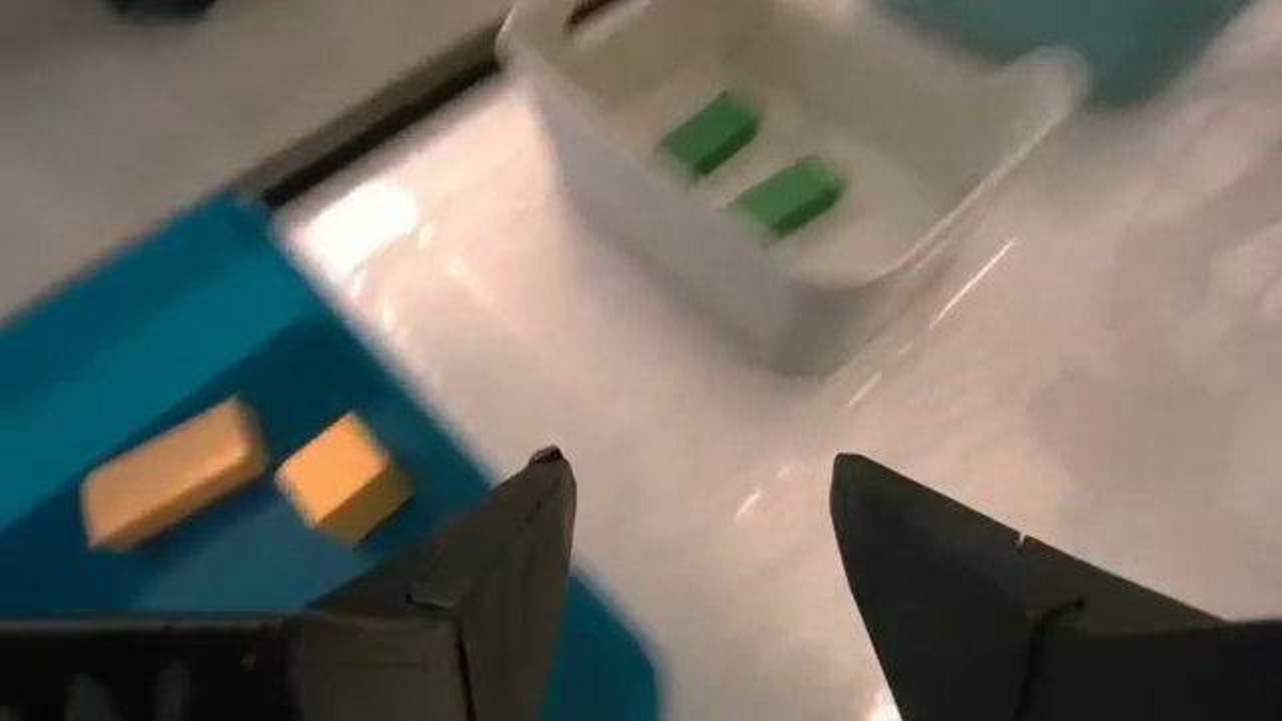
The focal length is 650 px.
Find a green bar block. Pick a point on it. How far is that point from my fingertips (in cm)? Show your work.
Where the fingertips would meet: at (707, 479), depth ~ 11.0 cm
Green bar block: at (718, 131), depth ~ 34.5 cm
Ahead = object depth - fingertip depth = 34.5 - 11.0 = 23.5 cm
Right of the fingertips ~ 2.8 cm
Down from the fingertips ~ -14.4 cm
Distance = sqrt(ahead**2 + right**2 + down**2) = sqrt(23.5**2 + 2.8**2 + (-14.4)**2) = 27.7 cm
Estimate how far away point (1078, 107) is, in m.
0.357
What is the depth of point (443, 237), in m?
0.341
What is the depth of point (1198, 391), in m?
0.282
